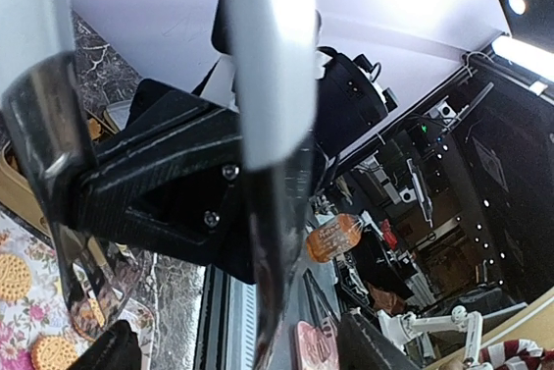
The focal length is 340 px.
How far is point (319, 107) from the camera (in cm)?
20.7
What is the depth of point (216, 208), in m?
0.14
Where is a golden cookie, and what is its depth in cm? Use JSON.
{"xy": [8, 274], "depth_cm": 26.0}
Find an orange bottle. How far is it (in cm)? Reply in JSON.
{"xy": [336, 235], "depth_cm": 89.6}
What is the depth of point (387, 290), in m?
3.42
